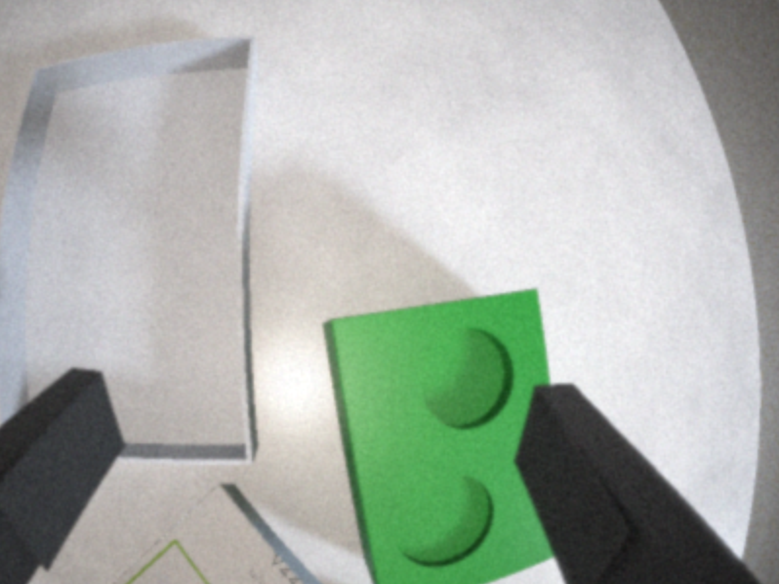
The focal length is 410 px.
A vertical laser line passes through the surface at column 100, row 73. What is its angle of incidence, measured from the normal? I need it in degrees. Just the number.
89
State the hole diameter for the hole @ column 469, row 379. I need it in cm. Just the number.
2.9
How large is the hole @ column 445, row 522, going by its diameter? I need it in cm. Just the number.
3.2
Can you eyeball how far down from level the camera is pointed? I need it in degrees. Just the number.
76
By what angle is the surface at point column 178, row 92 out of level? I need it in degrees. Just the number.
0
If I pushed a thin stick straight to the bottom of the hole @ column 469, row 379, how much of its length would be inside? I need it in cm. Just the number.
0.7
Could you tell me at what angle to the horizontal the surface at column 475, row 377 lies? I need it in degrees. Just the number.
0
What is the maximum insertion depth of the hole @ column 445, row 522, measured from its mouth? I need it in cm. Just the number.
0.4
